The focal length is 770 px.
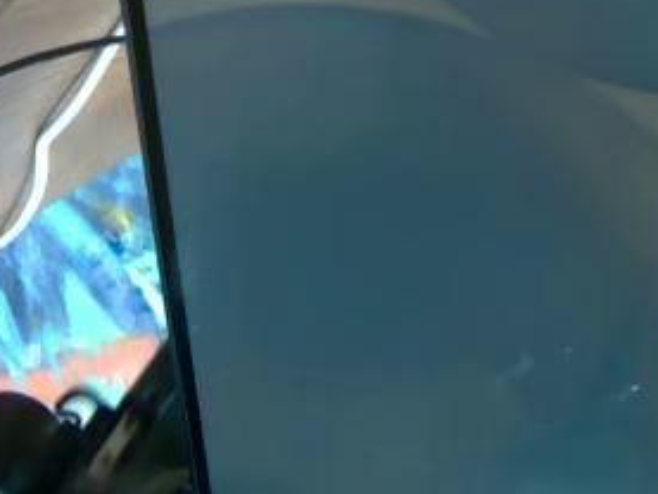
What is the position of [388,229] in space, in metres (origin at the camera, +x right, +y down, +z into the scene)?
(0.006, -0.002, 0.079)

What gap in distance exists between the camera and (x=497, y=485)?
8.7cm

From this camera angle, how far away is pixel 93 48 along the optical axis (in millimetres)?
557

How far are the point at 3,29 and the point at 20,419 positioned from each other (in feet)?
0.792

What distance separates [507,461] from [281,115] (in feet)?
0.147

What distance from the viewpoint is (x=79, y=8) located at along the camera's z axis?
485 mm

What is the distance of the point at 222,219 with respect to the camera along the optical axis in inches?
3.25

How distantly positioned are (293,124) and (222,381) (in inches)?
1.20

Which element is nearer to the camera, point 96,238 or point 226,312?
point 226,312

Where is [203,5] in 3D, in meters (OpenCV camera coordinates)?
(-0.011, -0.022, 0.075)

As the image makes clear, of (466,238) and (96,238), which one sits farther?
(96,238)

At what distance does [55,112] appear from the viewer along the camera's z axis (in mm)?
606

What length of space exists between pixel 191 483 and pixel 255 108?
0.044 m

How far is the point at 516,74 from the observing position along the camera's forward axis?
0.070 m

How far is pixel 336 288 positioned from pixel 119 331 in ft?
3.991

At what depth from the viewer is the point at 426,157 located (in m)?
0.076

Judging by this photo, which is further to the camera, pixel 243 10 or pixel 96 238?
pixel 96 238

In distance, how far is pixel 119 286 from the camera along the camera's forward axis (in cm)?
122.1

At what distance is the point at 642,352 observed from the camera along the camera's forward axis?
77mm

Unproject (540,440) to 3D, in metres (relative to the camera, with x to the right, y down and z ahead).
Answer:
(0.023, 0.022, 0.083)
